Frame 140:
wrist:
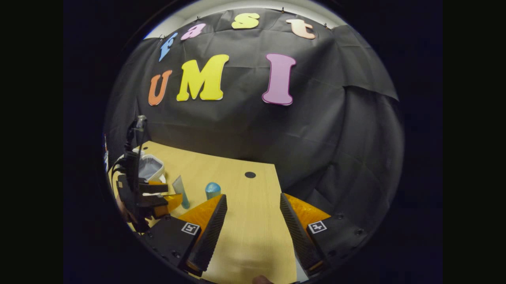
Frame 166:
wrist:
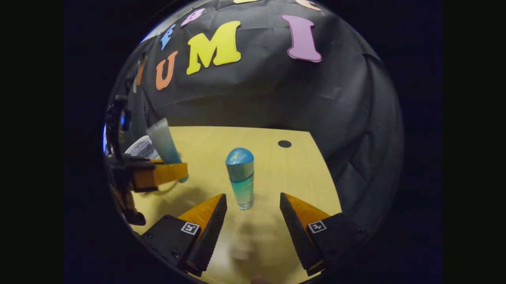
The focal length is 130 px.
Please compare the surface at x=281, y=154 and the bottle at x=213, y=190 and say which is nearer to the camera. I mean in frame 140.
bottle at x=213, y=190
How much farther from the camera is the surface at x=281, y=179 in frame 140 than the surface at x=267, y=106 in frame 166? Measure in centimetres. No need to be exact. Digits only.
25
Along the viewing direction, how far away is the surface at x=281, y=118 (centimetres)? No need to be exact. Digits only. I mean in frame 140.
69
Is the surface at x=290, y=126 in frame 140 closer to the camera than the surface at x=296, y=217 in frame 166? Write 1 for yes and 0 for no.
0
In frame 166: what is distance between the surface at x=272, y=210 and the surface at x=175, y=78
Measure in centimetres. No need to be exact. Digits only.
93
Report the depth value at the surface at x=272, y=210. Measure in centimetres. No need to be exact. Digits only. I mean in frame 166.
28
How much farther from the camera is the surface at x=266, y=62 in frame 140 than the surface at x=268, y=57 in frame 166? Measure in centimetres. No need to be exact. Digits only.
11
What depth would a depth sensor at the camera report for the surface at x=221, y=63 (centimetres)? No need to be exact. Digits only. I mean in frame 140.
57
